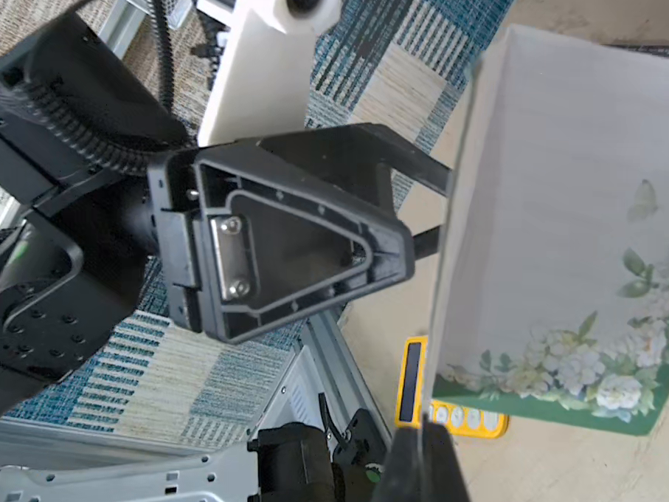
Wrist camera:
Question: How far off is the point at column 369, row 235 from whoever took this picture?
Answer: 153 millimetres

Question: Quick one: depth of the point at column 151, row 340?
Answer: 756 millimetres

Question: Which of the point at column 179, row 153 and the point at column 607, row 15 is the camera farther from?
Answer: The point at column 607, row 15

